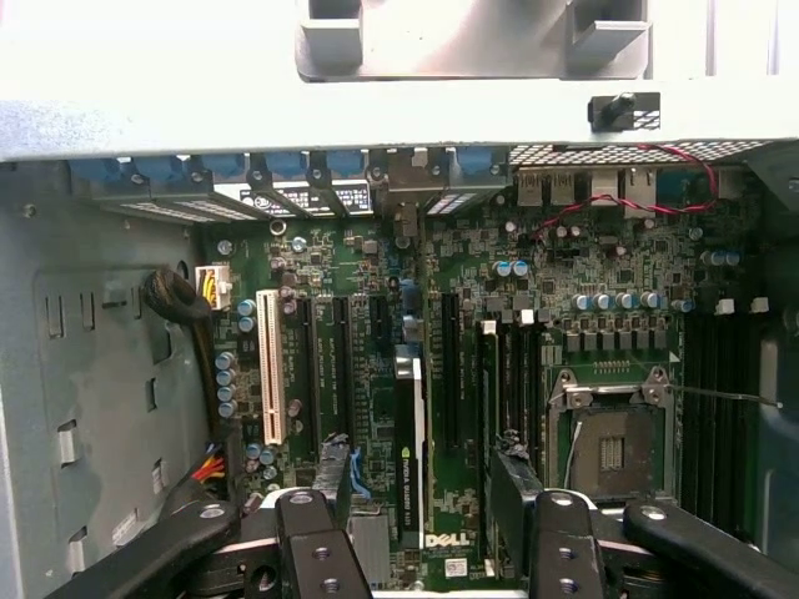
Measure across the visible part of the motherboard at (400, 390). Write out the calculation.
True size: about 27.3 cm
Edge pixels: (220, 409), (686, 361)
Apparent size = sqrt((686 - 220)^2 + (409 - 361)^2) = 468 px
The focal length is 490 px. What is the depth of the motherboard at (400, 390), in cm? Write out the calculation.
Depth = focal length * true size / apparent size = 490 * 27.3 / 468 = 28.6 cm
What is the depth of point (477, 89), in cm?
12.7
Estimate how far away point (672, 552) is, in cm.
8.6
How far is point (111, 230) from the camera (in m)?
0.194
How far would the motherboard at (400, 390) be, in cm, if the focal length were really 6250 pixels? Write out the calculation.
Depth = focal length * true size / apparent size = 6250 * 27.3 / 468 = 364.6 cm
